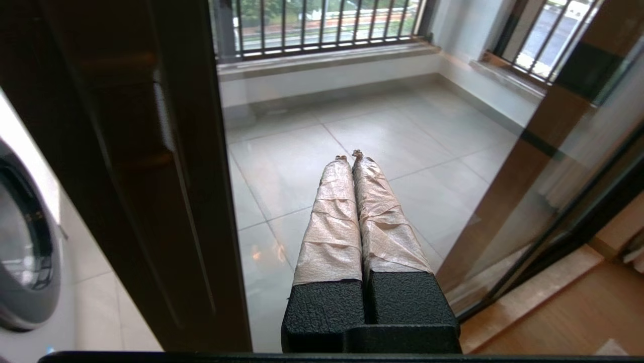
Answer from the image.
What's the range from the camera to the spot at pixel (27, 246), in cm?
Depth: 84.2 cm.
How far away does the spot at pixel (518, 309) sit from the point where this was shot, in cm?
The camera is 131.9 cm from the spot at pixel (518, 309).
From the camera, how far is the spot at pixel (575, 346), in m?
1.241 m from the camera.
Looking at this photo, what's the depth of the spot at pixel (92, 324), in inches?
41.8 in or so.
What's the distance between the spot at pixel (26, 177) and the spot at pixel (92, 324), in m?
They're about 0.515 m apart.
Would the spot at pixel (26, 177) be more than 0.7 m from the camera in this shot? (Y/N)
Y.
